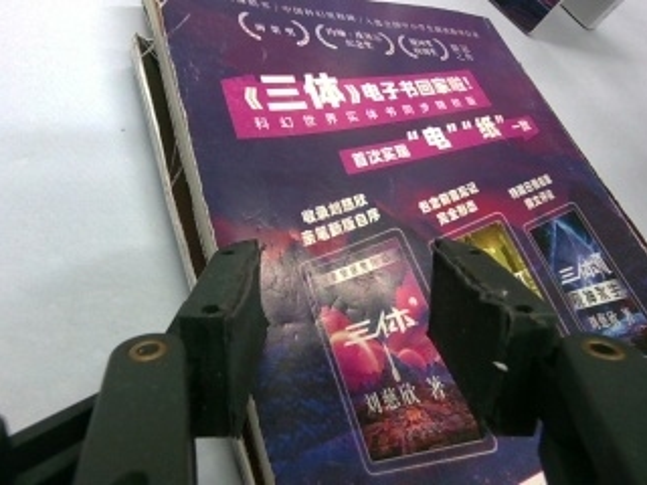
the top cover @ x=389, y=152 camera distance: 17 centimeters
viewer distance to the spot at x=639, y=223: 23 centimeters
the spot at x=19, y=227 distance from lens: 12 centimeters
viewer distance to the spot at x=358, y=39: 19 centimeters
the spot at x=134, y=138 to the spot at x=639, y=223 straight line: 25 centimeters
